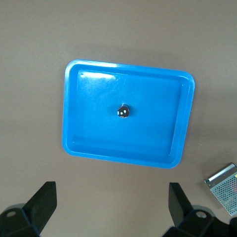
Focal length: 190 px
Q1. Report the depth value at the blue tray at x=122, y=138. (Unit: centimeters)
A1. 55.3 cm.

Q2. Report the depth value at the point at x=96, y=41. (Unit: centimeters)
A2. 50.3 cm.

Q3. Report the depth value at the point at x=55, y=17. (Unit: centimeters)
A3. 50.0 cm.

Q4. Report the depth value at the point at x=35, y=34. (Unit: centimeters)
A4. 51.3 cm.

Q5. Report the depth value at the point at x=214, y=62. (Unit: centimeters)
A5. 48.8 cm.

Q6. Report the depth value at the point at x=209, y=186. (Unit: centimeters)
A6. 53.0 cm.

